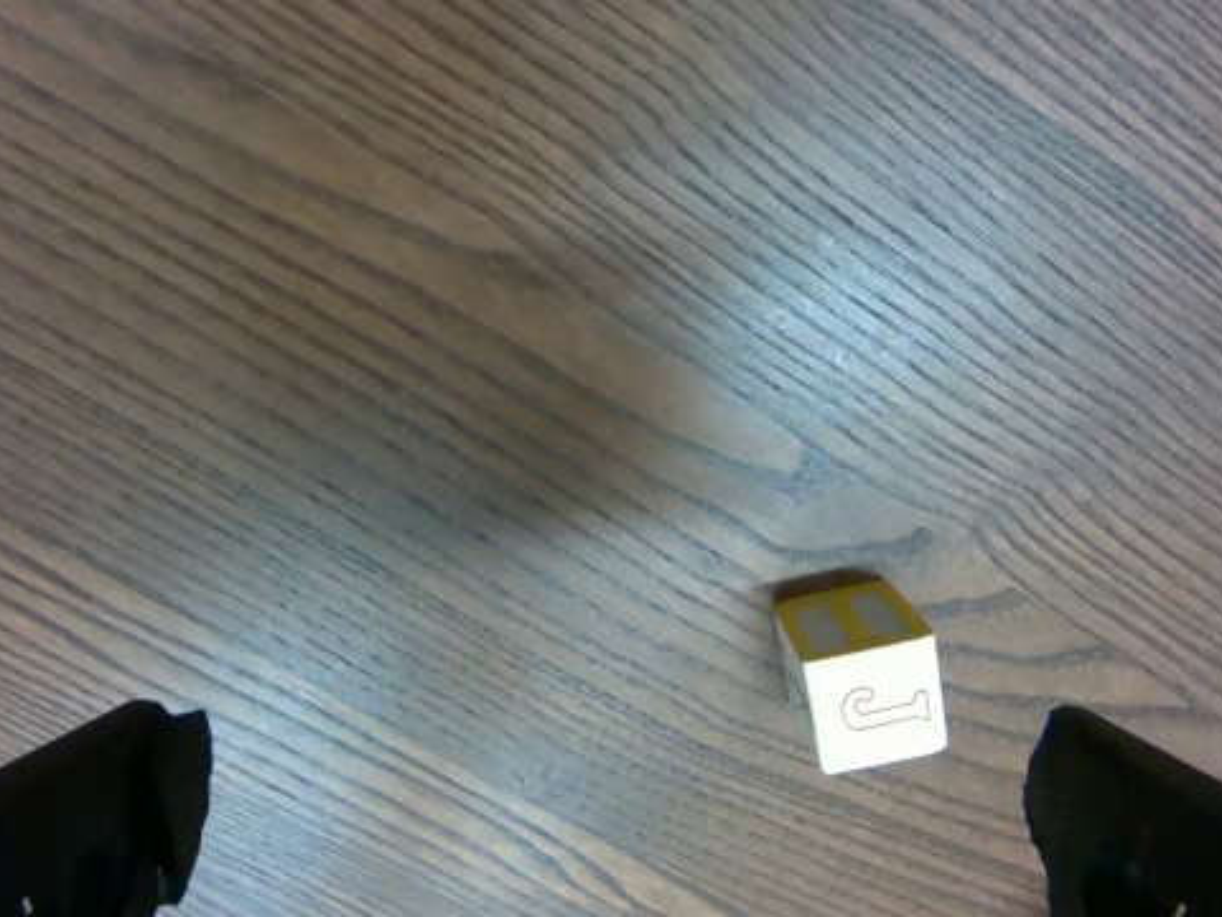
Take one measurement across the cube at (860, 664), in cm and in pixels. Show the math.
Physical span ≈ 4.1 cm
Edges: (845, 586), (881, 764)
Apparent span = √((881 - 845)² + (764 - 586)²) = 182 px
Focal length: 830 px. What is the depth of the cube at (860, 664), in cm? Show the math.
Depth = focal length · physical span / apparent span = 830 · 4.1 / 182 = 18.7 cm
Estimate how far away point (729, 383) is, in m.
0.19
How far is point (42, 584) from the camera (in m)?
0.20
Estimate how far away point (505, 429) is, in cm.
19.5
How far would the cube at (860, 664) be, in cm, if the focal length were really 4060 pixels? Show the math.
Depth = focal length · physical span / apparent span = 4060 · 4.1 / 182 = 91.5 cm
